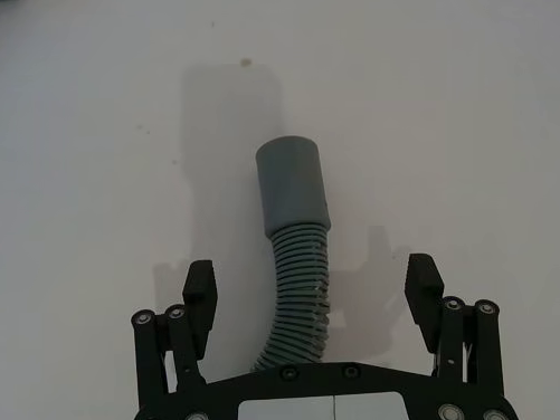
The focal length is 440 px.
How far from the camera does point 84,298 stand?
177 millimetres

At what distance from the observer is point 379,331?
18.0 cm

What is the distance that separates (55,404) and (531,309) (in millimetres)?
200

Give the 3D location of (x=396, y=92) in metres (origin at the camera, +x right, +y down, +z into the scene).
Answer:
(0.059, -0.060, 0.224)

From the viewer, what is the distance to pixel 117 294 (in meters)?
0.178

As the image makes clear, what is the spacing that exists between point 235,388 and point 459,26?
0.225 meters

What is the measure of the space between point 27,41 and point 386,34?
17.8 cm

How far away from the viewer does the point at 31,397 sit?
165 mm

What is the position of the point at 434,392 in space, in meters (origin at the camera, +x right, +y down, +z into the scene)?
(0.039, 0.046, 0.106)

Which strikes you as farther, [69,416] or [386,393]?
[69,416]

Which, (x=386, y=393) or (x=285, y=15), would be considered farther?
(x=285, y=15)

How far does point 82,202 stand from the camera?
7.47 inches

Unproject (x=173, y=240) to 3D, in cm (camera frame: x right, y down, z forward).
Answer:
(-4.5, 1.3, 18.7)

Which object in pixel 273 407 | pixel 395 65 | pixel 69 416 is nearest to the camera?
pixel 273 407

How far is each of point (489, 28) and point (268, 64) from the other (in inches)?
4.96

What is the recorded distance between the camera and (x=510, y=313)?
0.187 m

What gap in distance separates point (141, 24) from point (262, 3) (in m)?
0.063

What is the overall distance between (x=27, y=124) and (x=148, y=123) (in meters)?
0.052

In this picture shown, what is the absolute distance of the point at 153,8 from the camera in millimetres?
226

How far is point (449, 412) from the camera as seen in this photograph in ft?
0.333

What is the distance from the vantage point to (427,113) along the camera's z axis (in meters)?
0.221

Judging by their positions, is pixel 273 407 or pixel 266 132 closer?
pixel 273 407

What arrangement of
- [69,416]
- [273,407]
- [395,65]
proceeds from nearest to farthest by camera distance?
1. [273,407]
2. [69,416]
3. [395,65]
